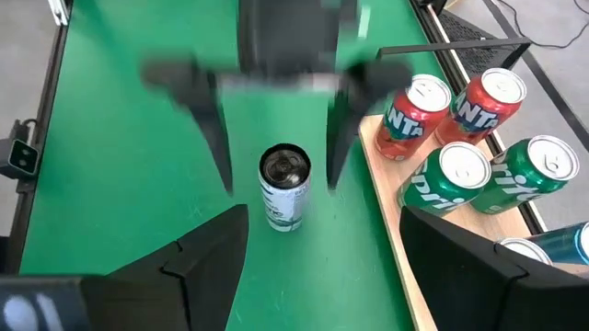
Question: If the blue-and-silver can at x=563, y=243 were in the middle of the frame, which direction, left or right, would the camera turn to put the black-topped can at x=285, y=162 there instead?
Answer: left

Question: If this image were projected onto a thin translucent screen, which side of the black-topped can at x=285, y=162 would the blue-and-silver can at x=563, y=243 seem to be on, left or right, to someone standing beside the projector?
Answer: right

